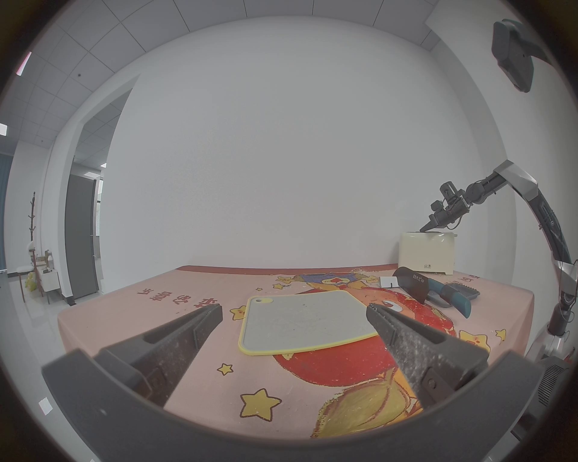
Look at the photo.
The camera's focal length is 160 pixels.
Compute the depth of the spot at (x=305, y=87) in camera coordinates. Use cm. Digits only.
64.4

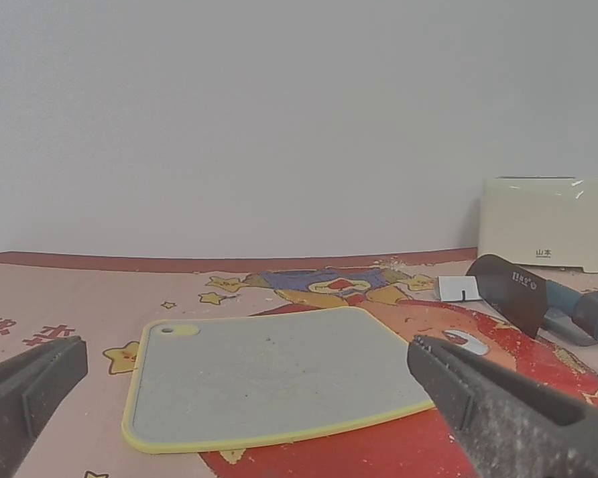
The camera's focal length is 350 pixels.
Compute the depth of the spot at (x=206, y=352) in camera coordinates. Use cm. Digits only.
32.3

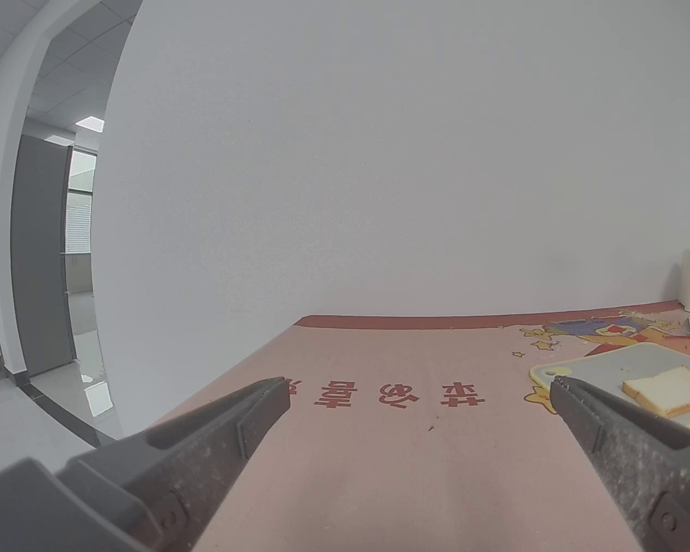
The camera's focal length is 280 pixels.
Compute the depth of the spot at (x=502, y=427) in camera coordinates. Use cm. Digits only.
22.5

